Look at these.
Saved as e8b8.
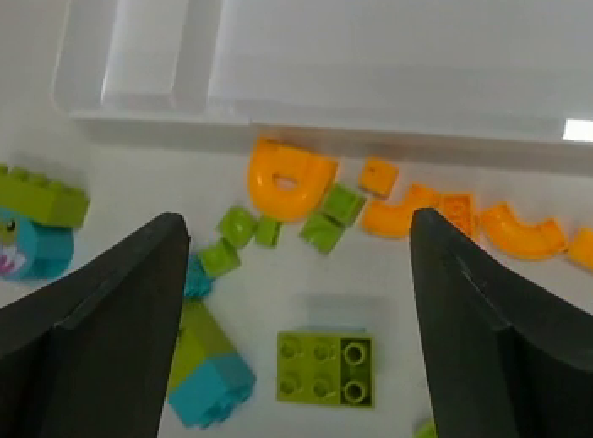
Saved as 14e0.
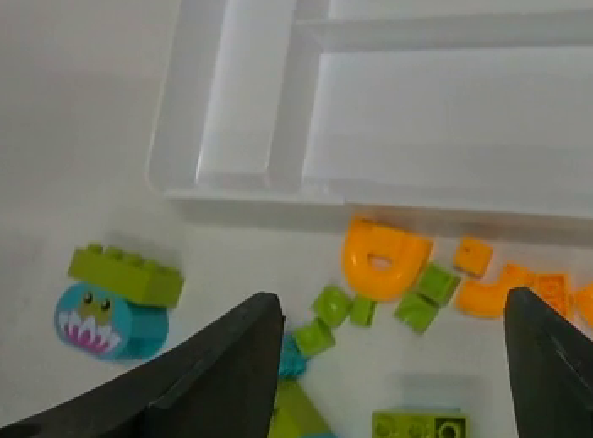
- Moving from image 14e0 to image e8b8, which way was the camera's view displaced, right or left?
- Right.
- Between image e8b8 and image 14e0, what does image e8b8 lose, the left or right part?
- Left.
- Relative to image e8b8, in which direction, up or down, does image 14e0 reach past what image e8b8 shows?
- Up.
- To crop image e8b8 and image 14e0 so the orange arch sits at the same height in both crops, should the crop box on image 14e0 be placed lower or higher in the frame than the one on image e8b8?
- Lower.
